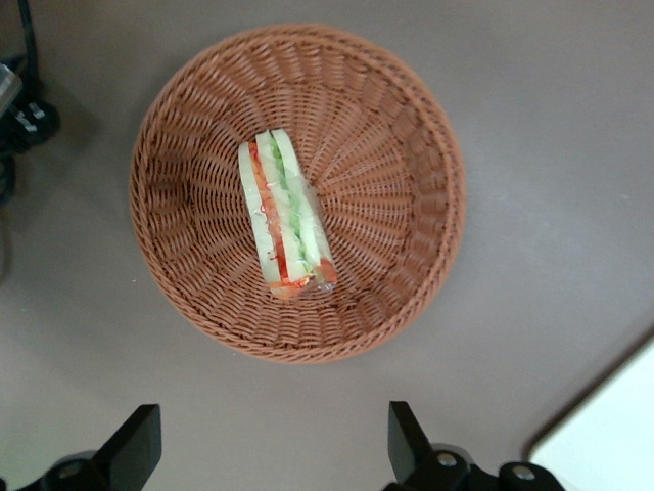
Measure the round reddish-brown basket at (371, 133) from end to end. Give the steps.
Actual span ≈ 29.0 cm
Edge pixels: (297, 25), (297, 362)
Apparent span = 362 - 25 = 337 px
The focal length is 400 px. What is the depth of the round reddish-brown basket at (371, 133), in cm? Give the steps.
Distance from the camera = focal length · actual span / apparent span = 400 · 29.0 / 337 = 34.4 cm
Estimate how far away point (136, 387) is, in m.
0.455
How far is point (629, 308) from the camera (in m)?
0.404
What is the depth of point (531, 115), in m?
0.365
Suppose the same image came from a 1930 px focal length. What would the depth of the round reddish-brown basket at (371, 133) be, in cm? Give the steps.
Distance from the camera = focal length · actual span / apparent span = 1930 · 29.0 / 337 = 166.1 cm
